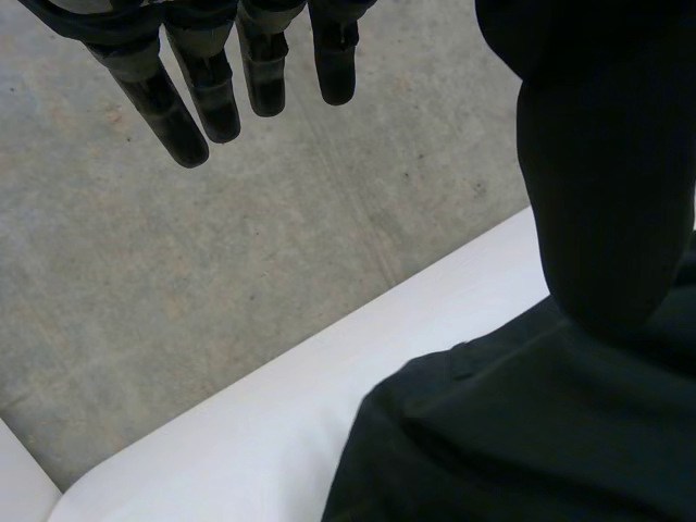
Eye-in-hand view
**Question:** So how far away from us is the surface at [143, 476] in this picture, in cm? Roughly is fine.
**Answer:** 50 centimetres

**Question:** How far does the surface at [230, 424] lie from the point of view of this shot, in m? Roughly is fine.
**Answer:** 0.52 metres

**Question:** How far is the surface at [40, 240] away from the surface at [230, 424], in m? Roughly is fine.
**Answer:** 0.35 metres

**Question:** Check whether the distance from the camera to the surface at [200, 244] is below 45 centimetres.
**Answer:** no

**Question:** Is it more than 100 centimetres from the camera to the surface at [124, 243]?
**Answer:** no

